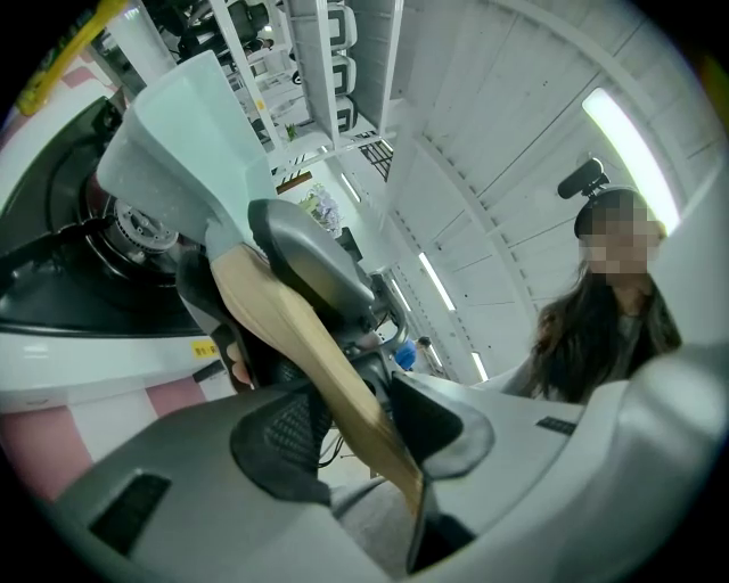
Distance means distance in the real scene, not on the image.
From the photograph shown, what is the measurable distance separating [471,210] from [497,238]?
473mm

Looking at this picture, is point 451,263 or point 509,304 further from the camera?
point 451,263

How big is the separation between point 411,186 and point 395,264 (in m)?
2.147

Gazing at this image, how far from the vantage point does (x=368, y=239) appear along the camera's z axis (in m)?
4.460

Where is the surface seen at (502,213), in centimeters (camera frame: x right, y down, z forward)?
(157.9, -89.8, 155.1)

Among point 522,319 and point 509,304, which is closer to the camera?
point 522,319

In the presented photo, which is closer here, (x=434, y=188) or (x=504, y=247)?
(x=504, y=247)

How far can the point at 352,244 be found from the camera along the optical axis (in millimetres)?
1115

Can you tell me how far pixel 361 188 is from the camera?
4.214 metres

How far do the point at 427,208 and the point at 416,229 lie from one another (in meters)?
0.721

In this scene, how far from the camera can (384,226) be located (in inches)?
173.46

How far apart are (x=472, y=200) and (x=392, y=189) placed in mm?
1881

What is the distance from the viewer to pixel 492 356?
9.810ft

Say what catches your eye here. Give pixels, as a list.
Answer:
- handle (306, 353)
- pan (183, 137)

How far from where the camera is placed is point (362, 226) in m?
4.430

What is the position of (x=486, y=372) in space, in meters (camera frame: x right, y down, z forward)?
(2.681, 1.776, 3.097)

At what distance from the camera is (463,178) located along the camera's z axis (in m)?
1.781

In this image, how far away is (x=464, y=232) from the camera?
7.594 feet
